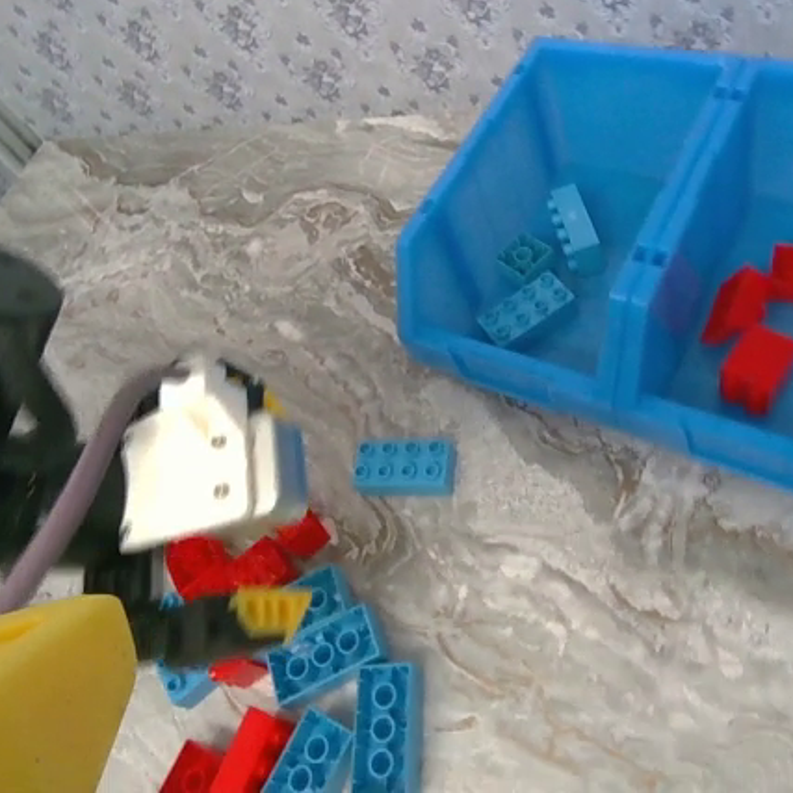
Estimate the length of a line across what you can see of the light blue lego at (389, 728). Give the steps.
Real size ≈ 3.6 cm
Edge pixels: (355, 728), (420, 728)
Size in pixels = 420 − 355 = 65 px
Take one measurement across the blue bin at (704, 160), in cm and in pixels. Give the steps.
Real size ≈ 24.7 cm
Edge pixels: (640, 434), (754, 59)
Size in pixels = √((754 − 640)² + (434 − 59)²) = 392 px
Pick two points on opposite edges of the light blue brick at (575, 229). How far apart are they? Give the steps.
Real size ≈ 6.8 cm
Edge pixels: (562, 189), (590, 273)
Size in pixels = √((590 − 562)² + (273 − 189)²) = 89 px
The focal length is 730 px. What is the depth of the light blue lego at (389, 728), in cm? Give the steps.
Distance = focal length × real size / size in pixels = 730 × 3.6 / 65 = 40.4 cm
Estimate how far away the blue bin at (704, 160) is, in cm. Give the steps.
Distance = focal length × real size / size in pixels = 730 × 24.7 / 392 = 46.0 cm
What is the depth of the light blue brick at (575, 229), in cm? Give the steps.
Distance = focal length × real size / size in pixels = 730 × 6.8 / 89 = 55.8 cm
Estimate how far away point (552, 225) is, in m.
0.570
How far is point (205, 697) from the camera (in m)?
0.434
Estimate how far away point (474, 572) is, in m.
0.436
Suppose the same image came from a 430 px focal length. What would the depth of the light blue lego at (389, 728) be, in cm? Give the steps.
Distance = focal length × real size / size in pixels = 430 × 3.6 / 65 = 23.8 cm
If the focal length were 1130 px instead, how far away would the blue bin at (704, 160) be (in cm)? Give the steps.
Distance = focal length × real size / size in pixels = 1130 × 24.7 / 392 = 71.2 cm
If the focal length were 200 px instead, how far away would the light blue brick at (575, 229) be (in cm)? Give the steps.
Distance = focal length × real size / size in pixels = 200 × 6.8 / 89 = 15.3 cm
